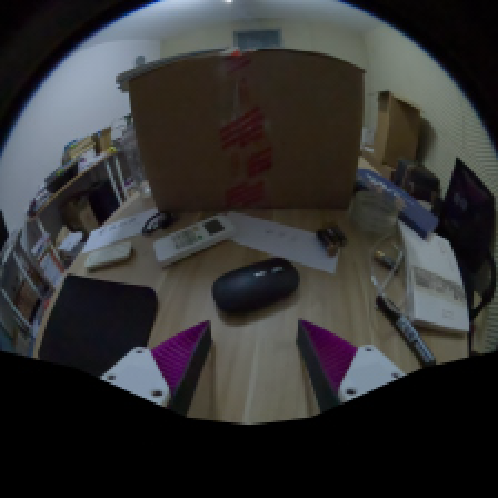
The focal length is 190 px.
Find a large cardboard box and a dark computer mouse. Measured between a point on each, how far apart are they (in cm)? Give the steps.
Large cardboard box: at (261, 127), depth ~ 26.0 cm
Dark computer mouse: at (256, 285), depth ~ 20.9 cm
Gap in the image plane ~ 22.8 cm
Depth gap = 26.0 - 20.9 = 5.1 cm
Straight-line distance = sqrt(gap in the image plane**2 + depth gap**2) = sqrt(22.8**2 + 5.1**2) = 23.4 cm
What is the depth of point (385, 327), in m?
0.179
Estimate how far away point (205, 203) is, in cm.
36.6
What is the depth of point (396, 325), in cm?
17.3
